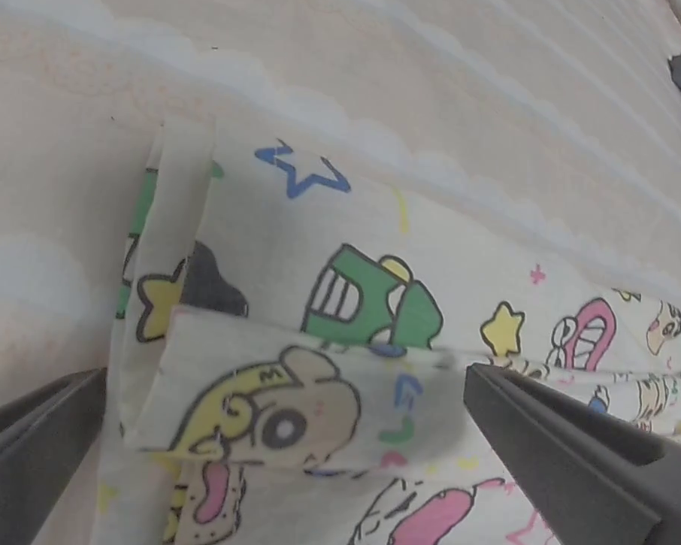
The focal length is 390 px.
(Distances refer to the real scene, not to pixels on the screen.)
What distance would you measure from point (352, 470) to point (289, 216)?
0.234 feet

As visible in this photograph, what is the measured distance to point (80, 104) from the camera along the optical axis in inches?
3.31

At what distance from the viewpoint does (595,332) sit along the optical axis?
16.6 centimetres

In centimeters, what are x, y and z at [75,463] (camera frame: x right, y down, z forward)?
(-5.6, 4.5, 7.2)

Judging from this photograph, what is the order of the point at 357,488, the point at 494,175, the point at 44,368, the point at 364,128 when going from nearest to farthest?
the point at 44,368 → the point at 357,488 → the point at 364,128 → the point at 494,175

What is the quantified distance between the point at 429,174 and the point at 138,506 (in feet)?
0.45

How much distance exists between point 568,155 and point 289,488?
0.21 metres

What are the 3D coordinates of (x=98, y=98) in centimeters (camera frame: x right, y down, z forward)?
(-6.7, -4.6, 8.7)

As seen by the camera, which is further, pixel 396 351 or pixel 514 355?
pixel 514 355

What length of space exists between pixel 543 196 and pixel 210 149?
0.16 m

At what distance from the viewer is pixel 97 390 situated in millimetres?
80

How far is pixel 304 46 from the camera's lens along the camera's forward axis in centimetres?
12.5

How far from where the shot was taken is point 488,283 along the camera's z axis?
0.14 m

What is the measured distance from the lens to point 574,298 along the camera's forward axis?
15.6 cm

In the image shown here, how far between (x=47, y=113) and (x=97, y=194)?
2.8cm

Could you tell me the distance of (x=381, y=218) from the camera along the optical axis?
4.80 inches

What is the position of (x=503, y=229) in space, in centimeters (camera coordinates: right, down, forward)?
(6.8, -1.6, 15.8)

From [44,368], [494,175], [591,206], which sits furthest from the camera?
[591,206]

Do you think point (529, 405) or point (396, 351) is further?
point (396, 351)

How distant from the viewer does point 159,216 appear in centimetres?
8.9

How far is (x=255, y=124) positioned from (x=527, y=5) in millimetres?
251

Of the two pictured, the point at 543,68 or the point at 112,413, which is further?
the point at 543,68

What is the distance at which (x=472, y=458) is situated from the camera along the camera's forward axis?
12.1 centimetres
